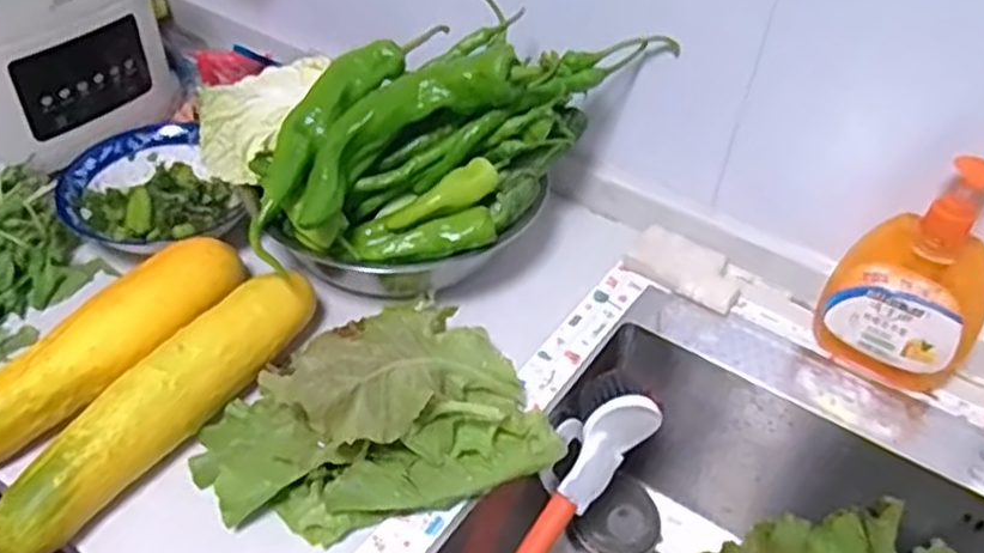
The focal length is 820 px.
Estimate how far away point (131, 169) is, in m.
0.713
